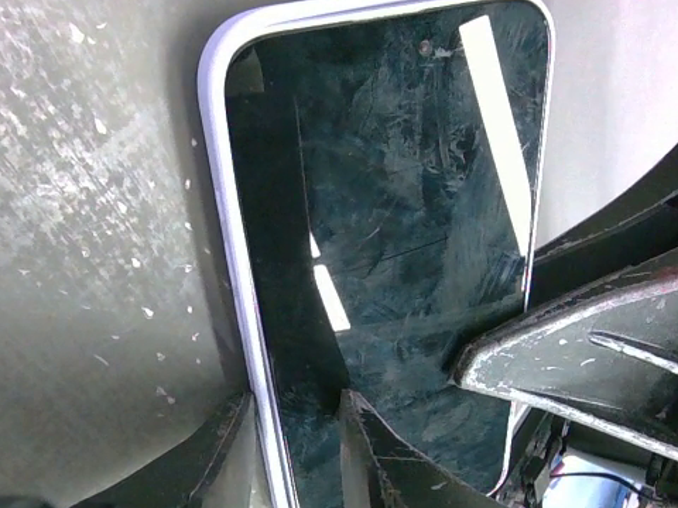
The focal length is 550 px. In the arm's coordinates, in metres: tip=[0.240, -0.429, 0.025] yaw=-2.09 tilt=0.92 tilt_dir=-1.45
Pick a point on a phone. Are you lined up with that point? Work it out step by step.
Phone: at (375, 130)
Where the gripper would land if it went straight down: (292, 406)
Gap right in the image ≈ 0.012 m
Gap up in the image ≈ 0.070 m
Image right, in the arm's axes = (cos(yaw), sin(yaw)) = (cos(-2.09), sin(-2.09)) = (-0.496, -0.868)
Image up, in the arm's axes = (-sin(yaw), cos(yaw)) = (0.868, -0.496)
Move = gap right × image right + gap up × image up = 0.012 × (-0.496, -0.868) + 0.070 × (0.868, -0.496) = (0.055, -0.045) m
Target = tip + move = (0.240, -0.429) + (0.055, -0.045) = (0.295, -0.474) m
Length of the move = √(0.055² + (-0.045)²) = 0.071 m
Lined up (within 0.02 m)? 0.071 ≥ 0.02, so no
